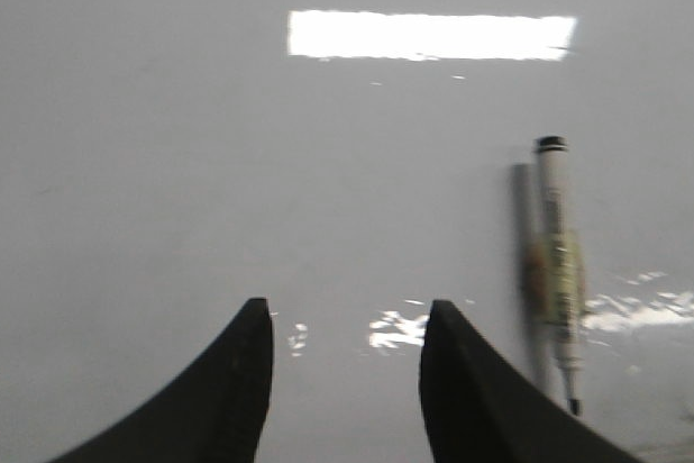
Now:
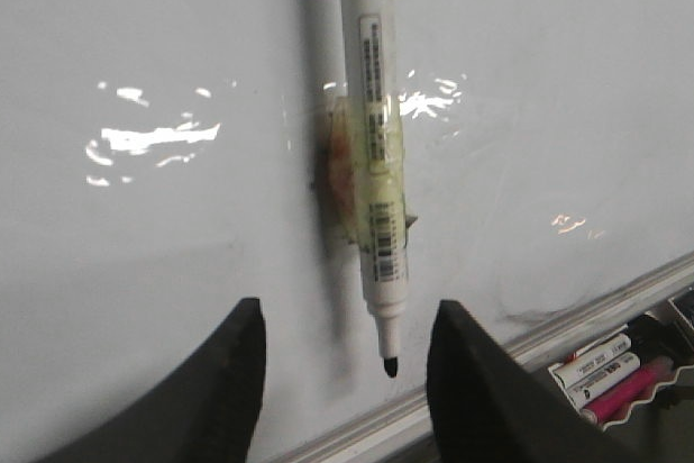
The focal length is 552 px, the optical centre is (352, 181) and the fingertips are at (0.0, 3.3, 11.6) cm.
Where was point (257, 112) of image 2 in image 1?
[487, 242]
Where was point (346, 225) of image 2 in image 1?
[545, 313]
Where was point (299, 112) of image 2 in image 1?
[512, 244]
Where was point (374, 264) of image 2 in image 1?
[557, 331]
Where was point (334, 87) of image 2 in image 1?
[535, 230]
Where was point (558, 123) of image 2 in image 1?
out of view
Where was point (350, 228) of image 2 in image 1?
[546, 313]
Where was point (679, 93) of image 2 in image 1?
out of view
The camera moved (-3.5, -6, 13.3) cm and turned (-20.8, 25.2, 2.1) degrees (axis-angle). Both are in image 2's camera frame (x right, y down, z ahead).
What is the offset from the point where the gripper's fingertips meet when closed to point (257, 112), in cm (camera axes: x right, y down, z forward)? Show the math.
In image 1: (487, 242)
Lens distortion: small
With the camera's turn undone = (487, 242) rotated by (20.8, -25.2, -2.1) degrees = (236, 35)
Disparity in y = 35 - 112 = -77 px
Pixels from centre = 35 - 181 = -146 px
Depth = (focal length · move down - pixels from centre · move ahead) / disparity = (552 · (-6) - (-146) · 13.3) / (-77) = (-3312 - (-1941.8)) / (-77) = -1370.2 / (-77) = 17.8 cm
Right of the camera = (x - centre x) · depth / focal length = (257 - 352) · 17.8 / 552 = -3.1 cm
Down from the camera = (y - centre y) · depth / focal length = (112 - 181) · 17.8 / 552 = -2.2 cm
From the fingertips = (right, down, depth) - fingertips = (-3.1, -2.2, 17.8) - (0.0, 3.3, 11.6) = (-3.1, -5.5, 6.2) cm
Would closing now pinch that exact spot? no
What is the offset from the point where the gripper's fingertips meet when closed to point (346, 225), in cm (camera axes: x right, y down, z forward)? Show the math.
In image 1: (545, 313)
Lens distortion: small
With the camera's turn undone = (545, 313) rotated by (20.8, -25.2, -2.1) degrees = (292, 103)
Disparity in y = 103 - 225 = -122 px
Pixels from centre = 103 - 181 = -78 px
Depth = (focal length · move down - pixels from centre · move ahead) / disparity = (552 · (-6) - (-78) · 13.3) / (-122) = (-3312 - (-1037.4)) / (-122) = -2274.6 / (-122) = 18.6 cm
Right of the camera = (x - centre x) · depth / focal length = (346 - 352) · 18.6 / 552 = -0.2 cm
Down from the camera = (y - centre y) · depth / focal length = (225 - 181) · 18.6 / 552 = 1.5 cm
From the fingertips = (right, down, depth) - fingertips = (-0.2, 1.5, 18.6) - (0.0, 3.3, 11.6) = (-0.2, -1.8, 7.0) cm
Would closing now pinch that exact spot? no
